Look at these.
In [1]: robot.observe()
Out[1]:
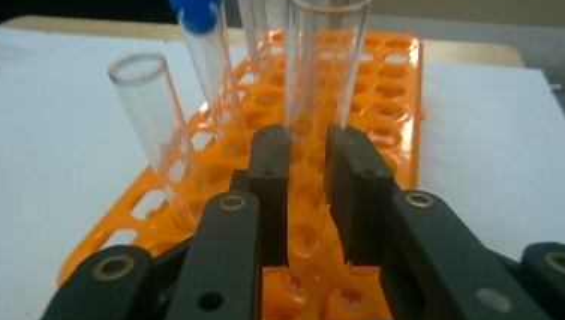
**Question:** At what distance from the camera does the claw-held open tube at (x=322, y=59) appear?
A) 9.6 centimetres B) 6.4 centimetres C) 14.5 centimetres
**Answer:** B

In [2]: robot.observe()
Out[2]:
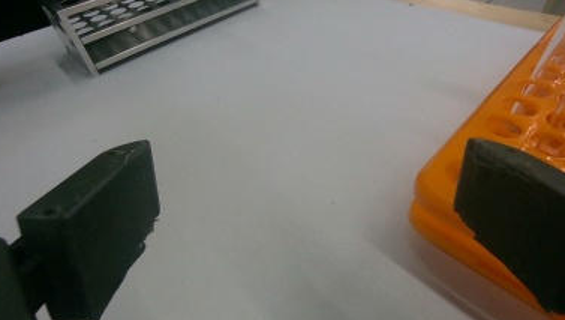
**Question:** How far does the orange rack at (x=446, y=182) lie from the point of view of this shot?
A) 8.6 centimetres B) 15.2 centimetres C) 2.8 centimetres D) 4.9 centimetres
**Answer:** B

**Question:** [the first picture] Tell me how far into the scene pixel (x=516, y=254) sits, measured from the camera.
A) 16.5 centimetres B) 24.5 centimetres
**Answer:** A

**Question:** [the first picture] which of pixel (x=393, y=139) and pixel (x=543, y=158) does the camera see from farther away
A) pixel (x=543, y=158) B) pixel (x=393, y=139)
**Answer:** A

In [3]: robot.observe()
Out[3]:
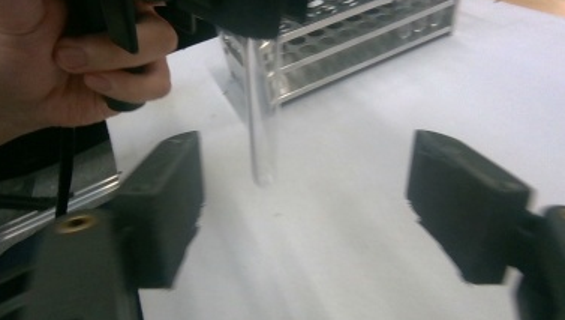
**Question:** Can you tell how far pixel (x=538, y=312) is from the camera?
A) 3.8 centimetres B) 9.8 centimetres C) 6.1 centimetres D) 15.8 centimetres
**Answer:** C

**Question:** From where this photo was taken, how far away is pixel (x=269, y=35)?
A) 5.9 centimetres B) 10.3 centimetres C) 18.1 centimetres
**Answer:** B

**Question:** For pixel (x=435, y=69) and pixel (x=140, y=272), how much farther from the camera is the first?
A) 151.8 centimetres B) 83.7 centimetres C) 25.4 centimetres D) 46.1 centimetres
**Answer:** C

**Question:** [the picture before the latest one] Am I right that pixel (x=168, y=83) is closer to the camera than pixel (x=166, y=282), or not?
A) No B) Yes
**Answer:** A

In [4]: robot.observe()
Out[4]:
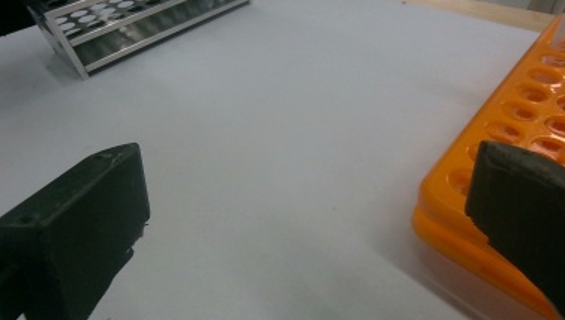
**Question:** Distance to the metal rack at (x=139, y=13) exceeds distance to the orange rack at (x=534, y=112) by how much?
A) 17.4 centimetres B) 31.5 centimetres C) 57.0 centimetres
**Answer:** A

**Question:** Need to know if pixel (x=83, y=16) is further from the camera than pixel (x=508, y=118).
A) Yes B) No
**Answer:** A

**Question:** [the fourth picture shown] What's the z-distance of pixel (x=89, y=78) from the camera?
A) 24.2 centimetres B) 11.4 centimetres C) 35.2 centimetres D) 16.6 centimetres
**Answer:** C

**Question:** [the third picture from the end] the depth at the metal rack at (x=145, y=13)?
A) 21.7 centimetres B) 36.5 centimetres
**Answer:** B

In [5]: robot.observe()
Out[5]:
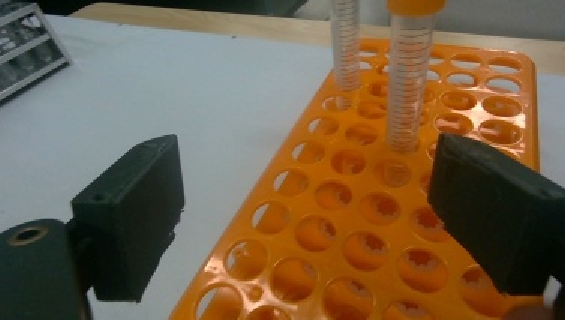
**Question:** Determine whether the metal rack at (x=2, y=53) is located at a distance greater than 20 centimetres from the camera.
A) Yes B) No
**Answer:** A

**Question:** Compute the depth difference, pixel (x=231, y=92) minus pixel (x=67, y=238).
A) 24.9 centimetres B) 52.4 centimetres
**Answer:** A

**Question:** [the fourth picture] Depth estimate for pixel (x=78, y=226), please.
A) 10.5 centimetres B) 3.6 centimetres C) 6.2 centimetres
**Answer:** C

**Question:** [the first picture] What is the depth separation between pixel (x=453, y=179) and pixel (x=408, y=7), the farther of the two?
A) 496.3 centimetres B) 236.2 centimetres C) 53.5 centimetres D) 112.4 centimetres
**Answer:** D

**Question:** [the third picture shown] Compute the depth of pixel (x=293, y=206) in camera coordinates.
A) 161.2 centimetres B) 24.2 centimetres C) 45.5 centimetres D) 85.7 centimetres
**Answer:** B

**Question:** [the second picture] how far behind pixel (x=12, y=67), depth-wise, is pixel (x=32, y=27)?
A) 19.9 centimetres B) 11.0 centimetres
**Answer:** B

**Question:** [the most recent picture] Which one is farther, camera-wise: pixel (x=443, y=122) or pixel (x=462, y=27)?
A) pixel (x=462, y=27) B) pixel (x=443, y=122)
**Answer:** A

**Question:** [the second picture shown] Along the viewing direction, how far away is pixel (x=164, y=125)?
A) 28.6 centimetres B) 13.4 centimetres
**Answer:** A

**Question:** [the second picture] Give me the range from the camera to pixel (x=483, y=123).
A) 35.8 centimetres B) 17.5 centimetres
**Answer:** B

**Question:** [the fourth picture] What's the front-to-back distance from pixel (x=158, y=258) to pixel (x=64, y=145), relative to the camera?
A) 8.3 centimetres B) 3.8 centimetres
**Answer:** A

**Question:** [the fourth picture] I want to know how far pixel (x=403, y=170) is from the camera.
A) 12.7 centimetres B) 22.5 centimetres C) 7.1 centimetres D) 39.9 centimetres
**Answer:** B

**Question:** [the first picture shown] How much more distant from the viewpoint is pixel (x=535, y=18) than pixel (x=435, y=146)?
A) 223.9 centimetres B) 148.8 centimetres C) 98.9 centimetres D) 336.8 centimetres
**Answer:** C

